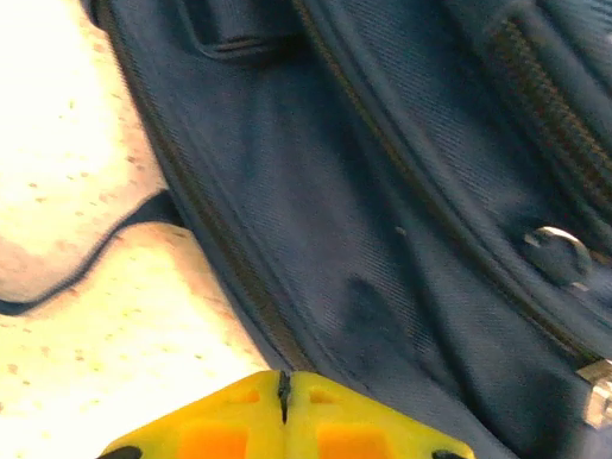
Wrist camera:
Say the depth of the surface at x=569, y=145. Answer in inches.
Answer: 3.2 in.
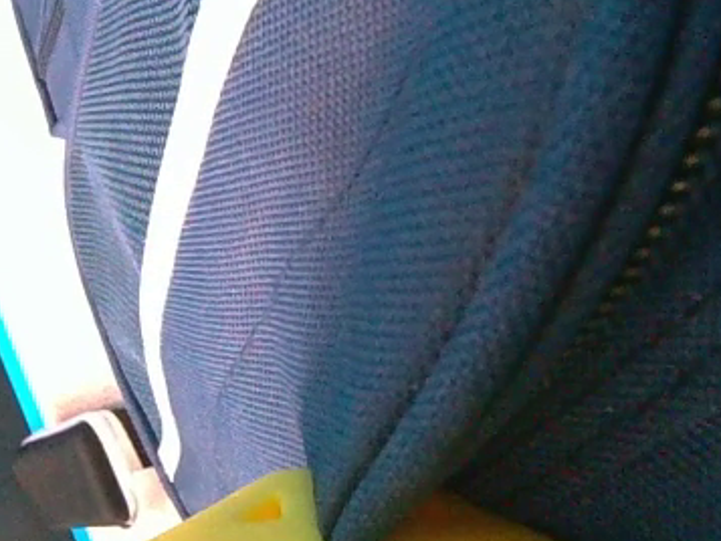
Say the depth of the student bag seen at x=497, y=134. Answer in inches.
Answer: 2.2 in.
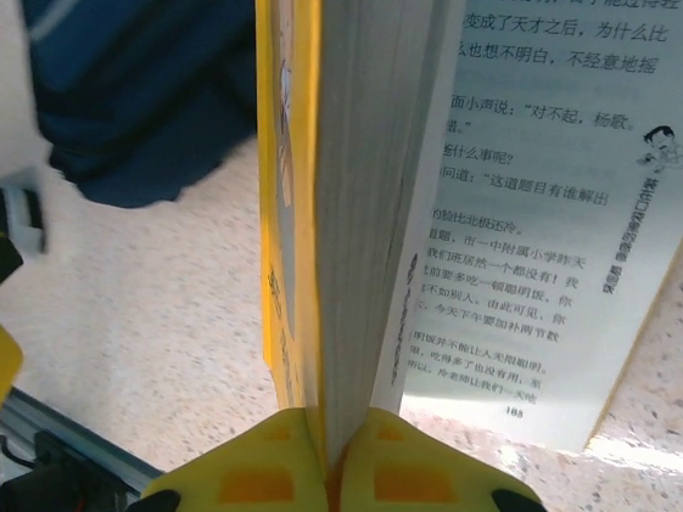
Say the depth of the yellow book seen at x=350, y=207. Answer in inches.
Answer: 2.6 in.
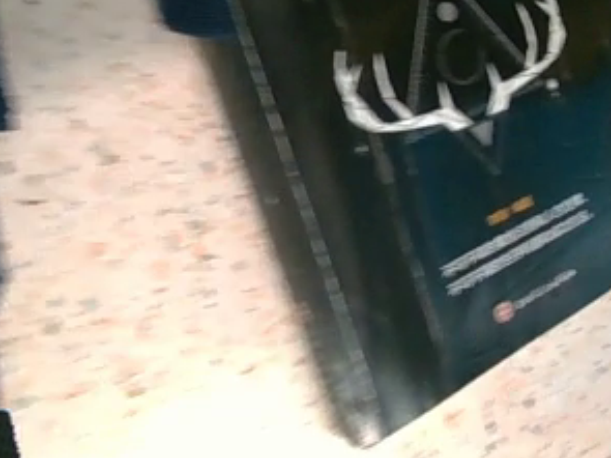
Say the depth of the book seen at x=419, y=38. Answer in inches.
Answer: 9.1 in.
